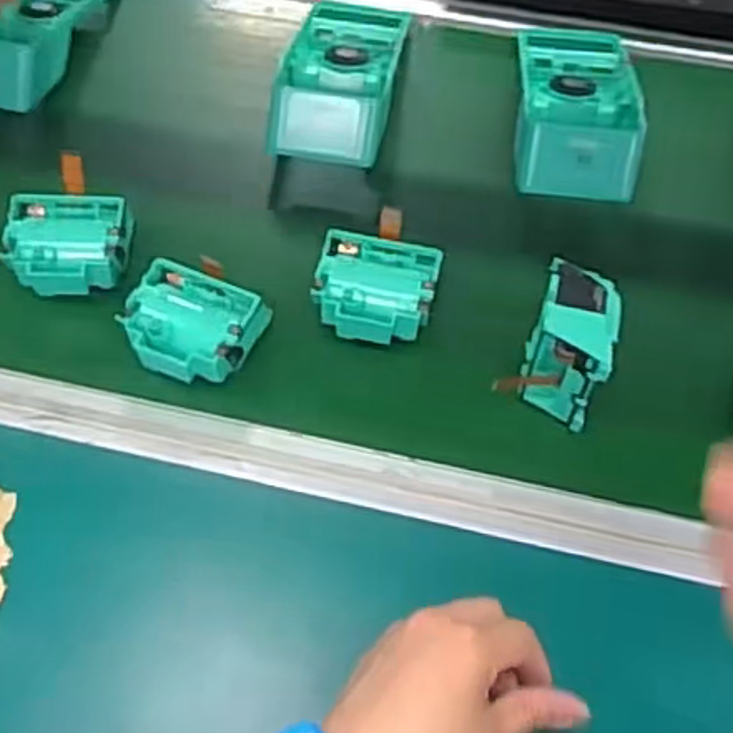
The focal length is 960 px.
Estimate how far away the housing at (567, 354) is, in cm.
58.2
